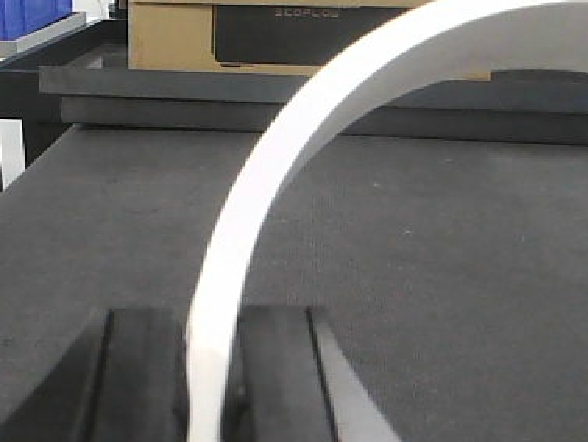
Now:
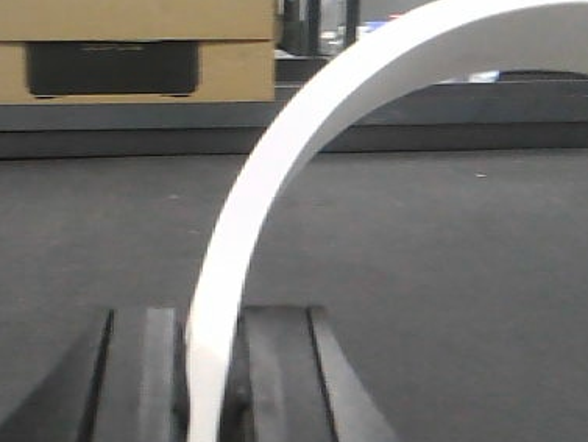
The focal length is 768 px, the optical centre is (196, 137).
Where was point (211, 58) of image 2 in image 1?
hidden
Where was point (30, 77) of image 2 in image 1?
[216, 43]
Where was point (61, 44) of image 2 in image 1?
[251, 8]
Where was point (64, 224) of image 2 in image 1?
hidden
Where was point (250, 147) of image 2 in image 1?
[455, 130]
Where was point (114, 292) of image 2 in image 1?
[321, 289]
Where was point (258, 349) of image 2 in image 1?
moved
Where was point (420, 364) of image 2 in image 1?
out of view
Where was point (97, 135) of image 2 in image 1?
hidden
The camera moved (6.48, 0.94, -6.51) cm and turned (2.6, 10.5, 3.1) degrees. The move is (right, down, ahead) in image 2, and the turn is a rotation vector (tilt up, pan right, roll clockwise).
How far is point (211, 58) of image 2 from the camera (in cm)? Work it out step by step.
In image 1: hidden, so can't triangulate
Depth by eye ≈ 103.6 cm
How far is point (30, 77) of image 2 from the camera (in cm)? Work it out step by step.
In image 1: (216, 43)
Lens distortion: small
Without the rotation = (216, 43) rotated by (-2.6, -10.5, -3.1) degrees = (70, 80)
Parallax in x = 70 − 30 = 40 px
Pixels from centre = 70 − 196 = -126 px
Depth = (focal length × move right − pixels from centre × move ahead) ÷ parallax = (768 × 6.48 − (-126) × (-6.51)) ÷ 40 = (4976.64 − 820.26) ÷ 40 = 4156.38 ÷ 40 = 103.9 cm
